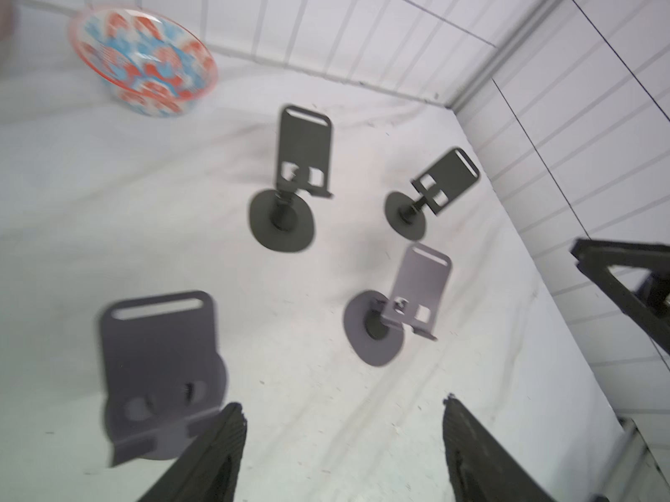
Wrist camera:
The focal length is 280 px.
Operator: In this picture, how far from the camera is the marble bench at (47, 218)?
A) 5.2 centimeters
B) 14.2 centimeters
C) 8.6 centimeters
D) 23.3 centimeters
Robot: D)
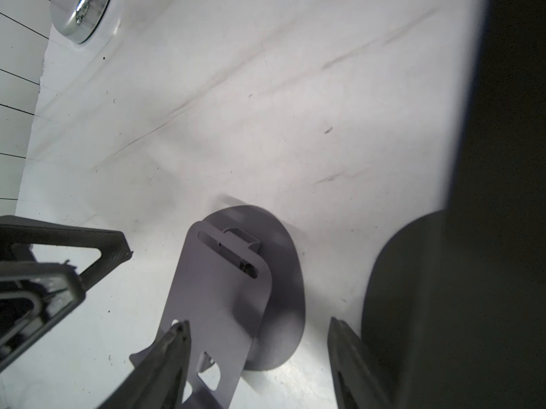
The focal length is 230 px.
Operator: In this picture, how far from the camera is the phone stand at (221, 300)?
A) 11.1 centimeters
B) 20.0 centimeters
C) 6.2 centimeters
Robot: A)
